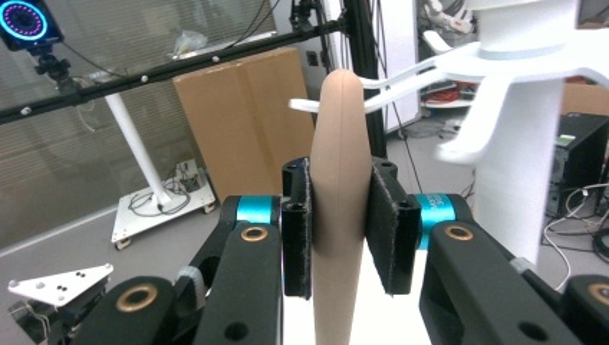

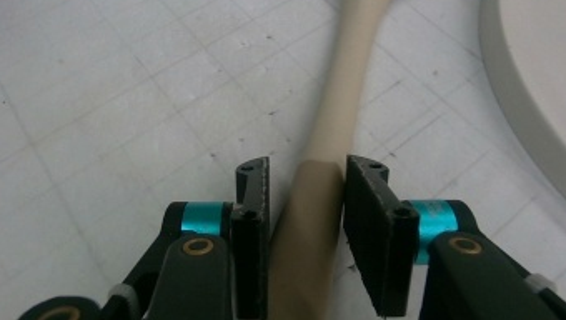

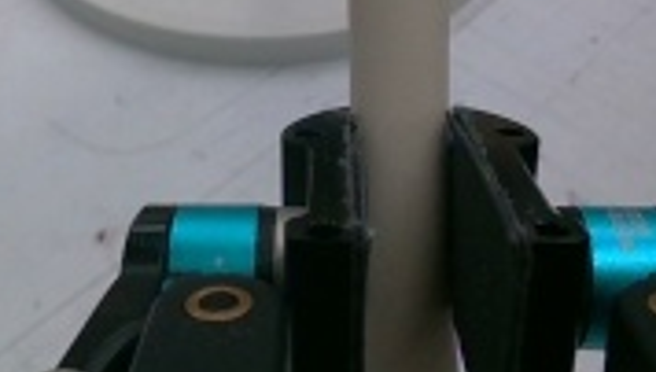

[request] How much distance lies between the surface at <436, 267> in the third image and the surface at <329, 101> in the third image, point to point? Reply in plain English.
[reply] The distance separating the surface at <436, 267> in the third image and the surface at <329, 101> in the third image is roughly 0.19 m.
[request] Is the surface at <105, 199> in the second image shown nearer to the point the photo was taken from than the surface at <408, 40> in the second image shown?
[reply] yes
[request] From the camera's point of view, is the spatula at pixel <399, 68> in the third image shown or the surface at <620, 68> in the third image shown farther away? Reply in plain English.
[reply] Of the pair the surface at <620, 68> in the third image shown and the spatula at pixel <399, 68> in the third image shown, the one farther out is the surface at <620, 68> in the third image shown.
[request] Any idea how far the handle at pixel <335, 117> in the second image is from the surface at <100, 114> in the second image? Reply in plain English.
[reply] From the handle at pixel <335, 117> in the second image to the surface at <100, 114> in the second image it is 0.08 m.
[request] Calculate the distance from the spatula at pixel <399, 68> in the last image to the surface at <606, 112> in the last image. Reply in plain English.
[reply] Taking depth into account, the spatula at pixel <399, 68> in the last image and the surface at <606, 112> in the last image are 0.21 m apart.
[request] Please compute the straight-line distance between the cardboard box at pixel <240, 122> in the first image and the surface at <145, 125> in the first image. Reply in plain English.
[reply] Between the cardboard box at pixel <240, 122> in the first image and the surface at <145, 125> in the first image, the distance is 0.94 m.
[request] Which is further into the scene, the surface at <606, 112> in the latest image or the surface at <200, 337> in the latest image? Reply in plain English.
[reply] Seen from the camera, of the surface at <606, 112> in the latest image and the surface at <200, 337> in the latest image the further one is the surface at <606, 112> in the latest image.
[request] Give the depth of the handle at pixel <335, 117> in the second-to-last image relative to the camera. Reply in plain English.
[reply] The handle at pixel <335, 117> in the second-to-last image appears at a camera distance of 0.12 m.
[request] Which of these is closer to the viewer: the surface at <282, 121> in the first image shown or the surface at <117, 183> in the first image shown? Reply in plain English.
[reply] Of the surface at <282, 121> in the first image shown and the surface at <117, 183> in the first image shown, the shallower in depth is the surface at <282, 121> in the first image shown.
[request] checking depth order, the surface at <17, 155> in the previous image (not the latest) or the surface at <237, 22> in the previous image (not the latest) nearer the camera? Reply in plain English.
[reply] Between the surface at <237, 22> in the previous image (not the latest) and the surface at <17, 155> in the previous image (not the latest), the nearer to the camera turns out to be the surface at <17, 155> in the previous image (not the latest).
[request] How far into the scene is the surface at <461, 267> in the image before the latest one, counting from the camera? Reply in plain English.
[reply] Seen from the camera, the surface at <461, 267> in the image before the latest one lies at a depth of 0.06 m.
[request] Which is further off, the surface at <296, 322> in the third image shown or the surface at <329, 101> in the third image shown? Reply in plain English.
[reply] Comparing the surface at <329, 101> in the third image shown and the surface at <296, 322> in the third image shown, the more distant object is the surface at <329, 101> in the third image shown.
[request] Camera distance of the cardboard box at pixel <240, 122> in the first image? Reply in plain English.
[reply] The photo places the cardboard box at pixel <240, 122> in the first image at a depth of 1.88 m.
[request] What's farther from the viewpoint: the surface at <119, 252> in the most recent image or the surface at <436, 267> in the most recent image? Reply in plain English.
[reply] Between the surface at <436, 267> in the most recent image and the surface at <119, 252> in the most recent image, the one that lies farther from the camera is the surface at <119, 252> in the most recent image.
